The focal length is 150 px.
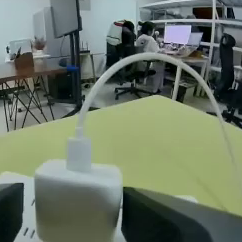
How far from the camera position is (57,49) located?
1906 millimetres

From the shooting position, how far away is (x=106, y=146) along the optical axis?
0.841 ft

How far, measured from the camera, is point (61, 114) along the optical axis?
1.848 metres

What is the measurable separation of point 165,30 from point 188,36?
0.560 m

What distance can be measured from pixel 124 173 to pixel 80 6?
3.223m

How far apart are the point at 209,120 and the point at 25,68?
1.182 metres

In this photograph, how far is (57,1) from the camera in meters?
1.231

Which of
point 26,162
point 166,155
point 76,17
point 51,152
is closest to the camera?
point 26,162

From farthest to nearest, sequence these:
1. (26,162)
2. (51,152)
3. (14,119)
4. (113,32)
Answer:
(113,32) > (14,119) > (51,152) > (26,162)

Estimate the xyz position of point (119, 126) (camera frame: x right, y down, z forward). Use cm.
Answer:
(-0.3, 1.1, 31.8)

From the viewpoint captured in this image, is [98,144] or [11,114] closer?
[98,144]

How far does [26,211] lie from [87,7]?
3.358m

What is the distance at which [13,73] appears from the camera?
0.808 meters

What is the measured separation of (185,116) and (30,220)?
391 millimetres

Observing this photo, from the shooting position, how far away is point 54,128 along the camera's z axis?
11.10 inches

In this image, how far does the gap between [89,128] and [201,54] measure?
2.909m

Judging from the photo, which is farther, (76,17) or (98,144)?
(76,17)

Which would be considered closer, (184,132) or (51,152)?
(51,152)

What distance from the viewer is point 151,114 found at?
38.3 centimetres

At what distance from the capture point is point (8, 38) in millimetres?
1931

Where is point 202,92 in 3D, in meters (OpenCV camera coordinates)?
(1.599, -0.525, 2.911)

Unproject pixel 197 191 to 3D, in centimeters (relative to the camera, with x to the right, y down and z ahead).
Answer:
(10.5, 9.2, 19.5)

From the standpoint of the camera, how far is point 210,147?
28.5 cm
